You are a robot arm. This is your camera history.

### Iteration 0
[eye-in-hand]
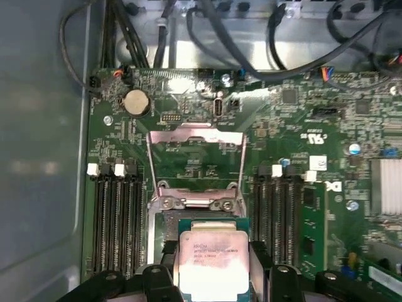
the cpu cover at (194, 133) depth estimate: 19.7cm
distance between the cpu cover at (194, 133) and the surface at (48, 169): 10.3cm
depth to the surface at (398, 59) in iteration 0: 19.4cm
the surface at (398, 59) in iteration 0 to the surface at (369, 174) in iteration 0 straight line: 9.3cm

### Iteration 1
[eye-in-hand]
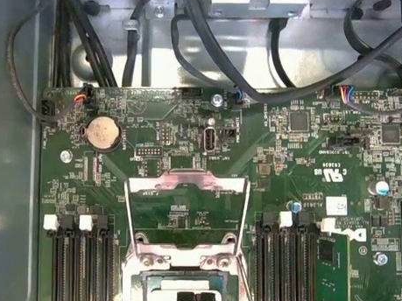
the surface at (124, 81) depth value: 23.1cm
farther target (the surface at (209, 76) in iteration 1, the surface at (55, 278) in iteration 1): The surface at (209, 76) in iteration 1
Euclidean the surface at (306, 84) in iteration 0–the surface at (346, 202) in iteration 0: 9.8cm

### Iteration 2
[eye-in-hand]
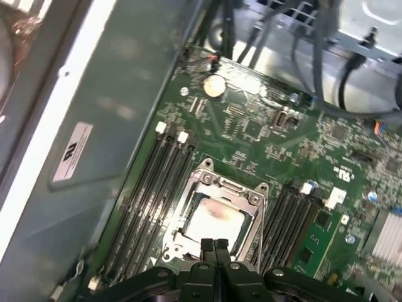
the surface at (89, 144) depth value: 13.2cm
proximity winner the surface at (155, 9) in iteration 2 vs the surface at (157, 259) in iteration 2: The surface at (155, 9) in iteration 2
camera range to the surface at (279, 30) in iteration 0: 21.6cm
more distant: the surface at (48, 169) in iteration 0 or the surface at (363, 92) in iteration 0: The surface at (363, 92) in iteration 0
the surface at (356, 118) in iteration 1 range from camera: 22.8cm
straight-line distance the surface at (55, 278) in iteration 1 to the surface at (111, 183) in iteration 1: 6.7cm
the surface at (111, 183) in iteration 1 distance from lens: 21.2cm
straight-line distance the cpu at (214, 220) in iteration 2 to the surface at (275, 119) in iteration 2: 10.3cm
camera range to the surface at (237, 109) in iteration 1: 22.3cm
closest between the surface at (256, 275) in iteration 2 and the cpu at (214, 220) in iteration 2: The surface at (256, 275) in iteration 2
